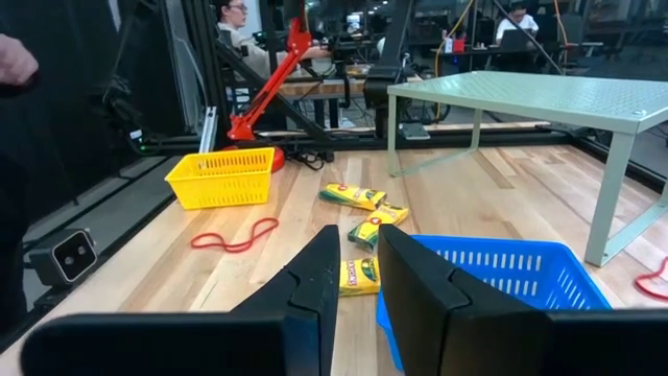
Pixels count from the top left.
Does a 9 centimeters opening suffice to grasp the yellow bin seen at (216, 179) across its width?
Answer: No.
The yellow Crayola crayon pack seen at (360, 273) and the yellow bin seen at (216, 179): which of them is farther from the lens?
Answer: yellow bin
